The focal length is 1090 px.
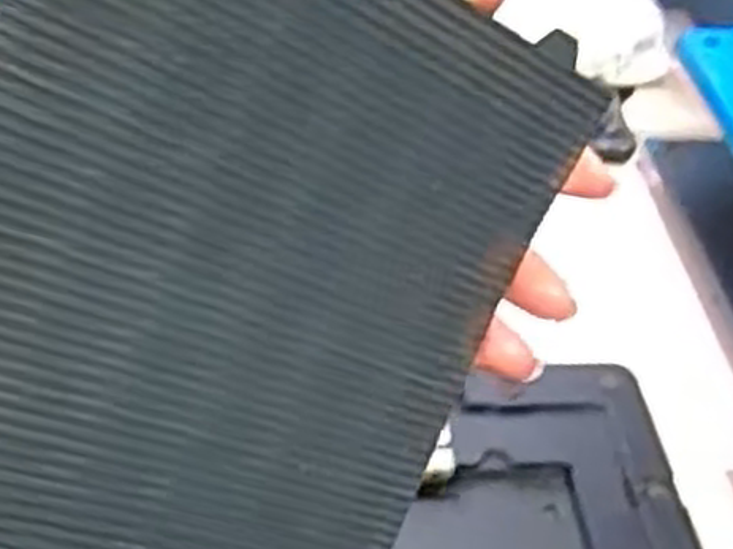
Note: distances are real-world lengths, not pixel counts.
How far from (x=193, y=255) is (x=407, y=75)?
7.7 centimetres

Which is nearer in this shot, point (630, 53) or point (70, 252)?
point (70, 252)

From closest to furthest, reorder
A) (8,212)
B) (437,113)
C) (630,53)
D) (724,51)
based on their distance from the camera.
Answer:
(8,212) → (437,113) → (724,51) → (630,53)

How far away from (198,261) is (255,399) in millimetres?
48

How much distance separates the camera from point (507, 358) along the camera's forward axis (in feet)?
1.142

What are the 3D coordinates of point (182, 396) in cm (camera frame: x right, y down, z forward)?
(-5.0, 3.3, 29.5)

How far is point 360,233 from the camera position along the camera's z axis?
1.024ft

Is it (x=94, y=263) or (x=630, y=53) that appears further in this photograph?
(x=630, y=53)

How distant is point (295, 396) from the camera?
31.7 cm

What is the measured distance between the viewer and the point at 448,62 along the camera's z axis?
0.305 m

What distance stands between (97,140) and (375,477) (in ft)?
0.470

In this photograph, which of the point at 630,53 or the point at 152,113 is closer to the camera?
the point at 152,113

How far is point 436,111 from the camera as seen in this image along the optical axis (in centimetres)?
31.0

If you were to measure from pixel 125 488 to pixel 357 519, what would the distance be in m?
0.081

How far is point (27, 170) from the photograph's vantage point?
250 millimetres

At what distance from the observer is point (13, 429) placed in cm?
26.6

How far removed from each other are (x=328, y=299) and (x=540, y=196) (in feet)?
0.253

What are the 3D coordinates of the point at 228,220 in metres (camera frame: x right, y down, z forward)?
(-0.037, -0.014, 0.286)

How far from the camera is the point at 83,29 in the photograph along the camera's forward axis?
0.808 feet

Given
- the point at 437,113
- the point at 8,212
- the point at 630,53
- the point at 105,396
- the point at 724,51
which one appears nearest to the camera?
the point at 8,212

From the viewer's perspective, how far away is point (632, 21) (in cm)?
76.8

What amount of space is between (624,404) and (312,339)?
222 millimetres

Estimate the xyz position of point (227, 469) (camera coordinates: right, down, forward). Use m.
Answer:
(-0.040, 0.055, 0.309)
